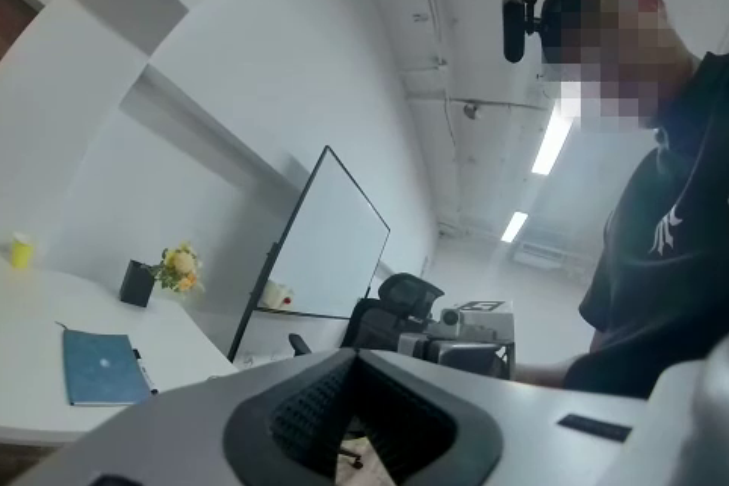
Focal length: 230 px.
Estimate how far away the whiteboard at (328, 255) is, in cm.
146.6
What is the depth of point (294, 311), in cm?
122.8
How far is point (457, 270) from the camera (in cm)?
526.3
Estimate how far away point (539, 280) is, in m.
4.30
